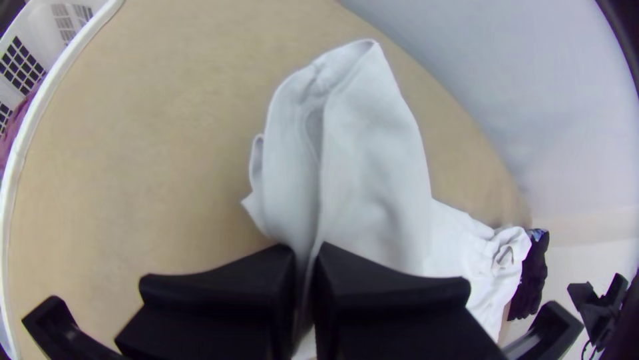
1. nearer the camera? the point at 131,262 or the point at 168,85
Checking the point at 131,262 against the point at 168,85, the one with less depth is the point at 131,262.
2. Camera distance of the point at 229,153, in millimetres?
The point at 229,153 appears at a camera distance of 176 mm.
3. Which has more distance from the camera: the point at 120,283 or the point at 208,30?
Of the point at 208,30 and the point at 120,283, the one sitting further away is the point at 208,30.
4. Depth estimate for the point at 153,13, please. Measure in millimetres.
The distance from the camera to the point at 153,13 is 154 mm.
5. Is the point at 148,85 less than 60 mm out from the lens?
No.
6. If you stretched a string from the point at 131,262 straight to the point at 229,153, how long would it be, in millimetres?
The actual distance between the point at 131,262 and the point at 229,153 is close to 122 mm.
